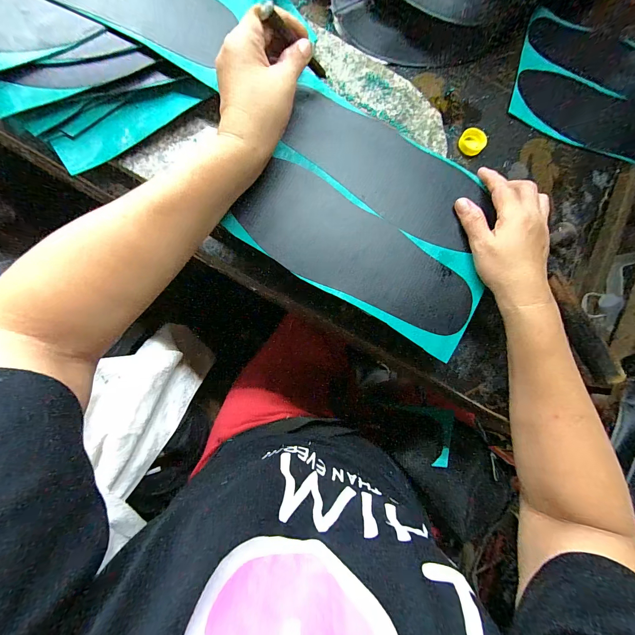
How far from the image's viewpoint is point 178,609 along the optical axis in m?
0.15

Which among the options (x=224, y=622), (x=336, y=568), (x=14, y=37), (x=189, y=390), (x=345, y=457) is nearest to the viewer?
(x=224, y=622)

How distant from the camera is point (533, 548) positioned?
0.26 meters

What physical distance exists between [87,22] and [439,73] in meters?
0.39

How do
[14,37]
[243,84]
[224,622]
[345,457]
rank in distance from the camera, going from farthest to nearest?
[345,457], [14,37], [243,84], [224,622]

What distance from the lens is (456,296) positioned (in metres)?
0.30

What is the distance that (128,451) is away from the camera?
37.5 cm

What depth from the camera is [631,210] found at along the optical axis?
100.1 cm

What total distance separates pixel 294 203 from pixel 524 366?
272 millimetres

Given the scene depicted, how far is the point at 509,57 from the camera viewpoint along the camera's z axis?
405 mm

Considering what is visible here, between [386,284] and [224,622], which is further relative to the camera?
[386,284]

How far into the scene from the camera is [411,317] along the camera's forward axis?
29.6 centimetres

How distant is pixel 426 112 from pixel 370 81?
7.6cm

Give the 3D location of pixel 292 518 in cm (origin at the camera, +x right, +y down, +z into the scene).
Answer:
(-2.0, 16.0, 23.8)

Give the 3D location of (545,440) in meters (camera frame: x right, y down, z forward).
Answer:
(0.208, 0.112, 0.274)

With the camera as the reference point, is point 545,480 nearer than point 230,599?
No

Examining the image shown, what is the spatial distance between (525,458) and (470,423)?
0.14 m

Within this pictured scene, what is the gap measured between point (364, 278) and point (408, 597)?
0.24m

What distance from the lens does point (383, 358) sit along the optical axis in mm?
449

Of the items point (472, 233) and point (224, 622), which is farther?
point (472, 233)

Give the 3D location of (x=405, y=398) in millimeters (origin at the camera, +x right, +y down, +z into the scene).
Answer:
(128, 117, 436)

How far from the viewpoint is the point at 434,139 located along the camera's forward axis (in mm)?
356

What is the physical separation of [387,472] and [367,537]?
186 millimetres
